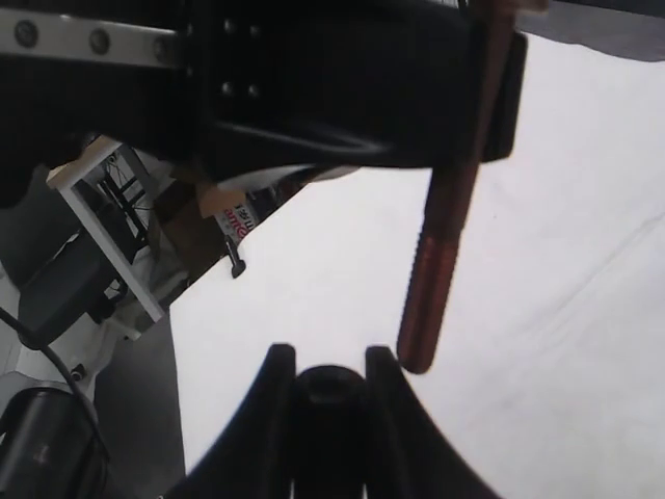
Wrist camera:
Measured from the camera, pixel (x=81, y=107) is 10.9 centimetres away.
Of pixel (x=228, y=321) and pixel (x=392, y=122), the camera is closer to pixel (x=392, y=122).
The distance from the camera to pixel (x=180, y=231) is 106.0 centimetres.
The depth of pixel (x=588, y=172) is 42.3 centimetres.
